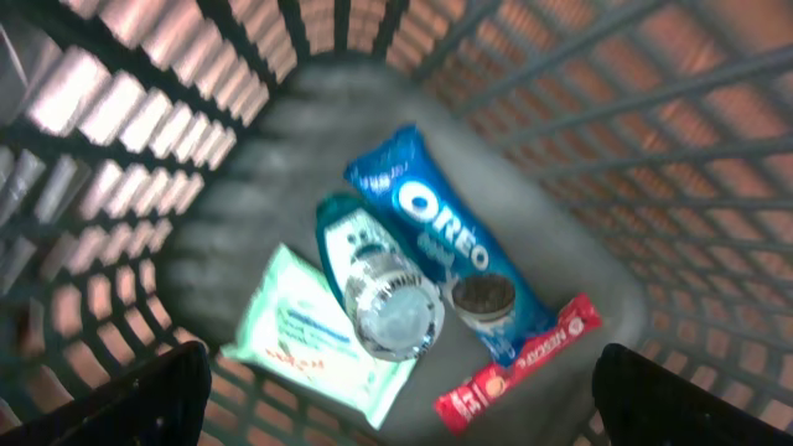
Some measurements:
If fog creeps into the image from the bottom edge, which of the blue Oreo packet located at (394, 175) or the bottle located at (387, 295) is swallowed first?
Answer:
the bottle
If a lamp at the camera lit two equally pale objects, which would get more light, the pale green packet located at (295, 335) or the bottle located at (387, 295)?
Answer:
the bottle
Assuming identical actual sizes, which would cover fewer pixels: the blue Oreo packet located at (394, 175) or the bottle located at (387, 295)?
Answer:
the blue Oreo packet
